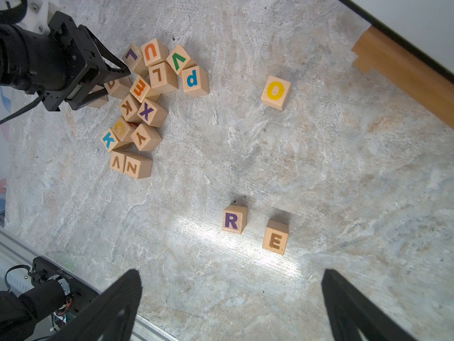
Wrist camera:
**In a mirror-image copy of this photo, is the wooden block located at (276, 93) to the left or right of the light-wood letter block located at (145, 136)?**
left

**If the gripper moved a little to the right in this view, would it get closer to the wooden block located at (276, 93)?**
yes

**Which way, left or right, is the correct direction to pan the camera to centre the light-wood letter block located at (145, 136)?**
left

